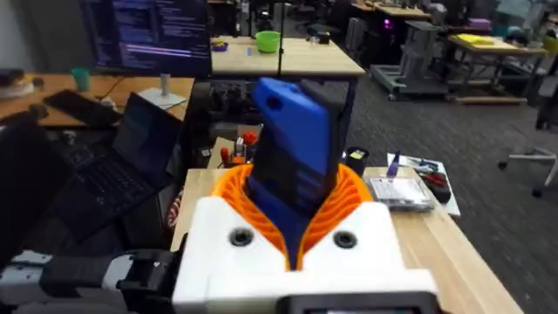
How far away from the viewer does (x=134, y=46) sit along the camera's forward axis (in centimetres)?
152.9

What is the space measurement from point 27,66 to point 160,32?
2.100m

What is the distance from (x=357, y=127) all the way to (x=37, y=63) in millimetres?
3129

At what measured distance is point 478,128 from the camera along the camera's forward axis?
362.3cm

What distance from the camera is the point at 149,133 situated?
0.960 meters

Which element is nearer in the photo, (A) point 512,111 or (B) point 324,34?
(B) point 324,34

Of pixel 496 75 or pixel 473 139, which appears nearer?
pixel 473 139

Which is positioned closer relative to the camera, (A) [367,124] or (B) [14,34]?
(B) [14,34]

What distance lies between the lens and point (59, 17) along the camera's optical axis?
9.091 feet

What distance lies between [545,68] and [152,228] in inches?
197.36

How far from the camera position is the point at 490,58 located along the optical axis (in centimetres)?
476.3

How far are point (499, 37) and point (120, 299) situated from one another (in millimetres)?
5204

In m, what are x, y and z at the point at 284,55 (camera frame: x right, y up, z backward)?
(0.015, 0.802, -2.634)

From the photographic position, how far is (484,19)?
4.279 meters

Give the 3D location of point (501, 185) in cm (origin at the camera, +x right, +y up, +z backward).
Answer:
(185.4, -27.9, -269.9)

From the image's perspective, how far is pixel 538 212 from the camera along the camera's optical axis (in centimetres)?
242.9

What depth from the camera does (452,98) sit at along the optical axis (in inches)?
166.85
